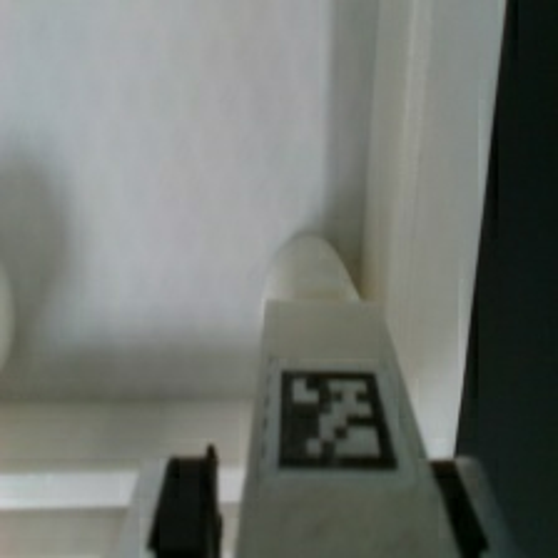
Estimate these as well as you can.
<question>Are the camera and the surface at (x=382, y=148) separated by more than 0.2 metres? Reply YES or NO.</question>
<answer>NO</answer>
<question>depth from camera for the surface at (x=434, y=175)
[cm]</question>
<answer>11.2 centimetres</answer>
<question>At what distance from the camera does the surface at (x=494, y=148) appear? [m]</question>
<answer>0.142 metres</answer>
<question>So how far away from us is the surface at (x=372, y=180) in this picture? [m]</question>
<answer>0.132 metres</answer>
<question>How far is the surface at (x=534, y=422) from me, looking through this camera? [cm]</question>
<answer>16.5 centimetres</answer>
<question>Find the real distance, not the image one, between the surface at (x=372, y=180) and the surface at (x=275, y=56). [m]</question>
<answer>0.039 metres</answer>
